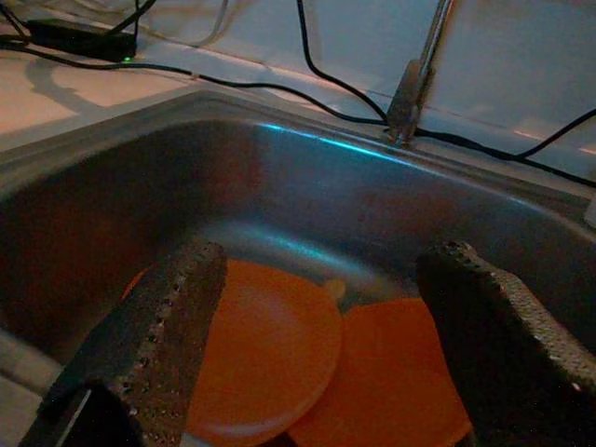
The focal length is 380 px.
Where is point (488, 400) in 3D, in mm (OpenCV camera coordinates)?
(36, 35, 71)

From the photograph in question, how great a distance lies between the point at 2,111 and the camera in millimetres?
340

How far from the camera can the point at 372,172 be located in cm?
42.8

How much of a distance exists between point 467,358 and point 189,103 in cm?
43.2

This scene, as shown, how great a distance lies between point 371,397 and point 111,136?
0.335 meters

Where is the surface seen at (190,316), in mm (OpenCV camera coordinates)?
(-21, 19, 74)

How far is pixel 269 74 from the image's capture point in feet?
1.677

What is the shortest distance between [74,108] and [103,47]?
20.2 cm

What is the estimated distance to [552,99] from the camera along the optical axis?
42.1 cm

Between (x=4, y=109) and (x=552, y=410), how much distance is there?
443mm

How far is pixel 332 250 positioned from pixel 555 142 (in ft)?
0.968

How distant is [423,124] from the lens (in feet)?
1.569

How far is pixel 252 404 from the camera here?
0.320 m

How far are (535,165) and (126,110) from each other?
47.7 centimetres

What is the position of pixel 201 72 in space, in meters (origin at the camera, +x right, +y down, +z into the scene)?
(-0.137, -0.209, 0.532)

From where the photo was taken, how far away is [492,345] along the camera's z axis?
7.1 centimetres

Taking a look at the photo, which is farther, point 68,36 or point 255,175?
point 68,36

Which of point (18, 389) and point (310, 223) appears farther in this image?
point (310, 223)

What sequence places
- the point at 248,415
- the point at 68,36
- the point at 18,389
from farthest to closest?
the point at 68,36 → the point at 248,415 → the point at 18,389

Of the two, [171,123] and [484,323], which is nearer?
[484,323]

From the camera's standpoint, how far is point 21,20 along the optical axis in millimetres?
577

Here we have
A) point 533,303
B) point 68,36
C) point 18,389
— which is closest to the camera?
point 533,303

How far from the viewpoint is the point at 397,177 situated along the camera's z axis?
42.2cm
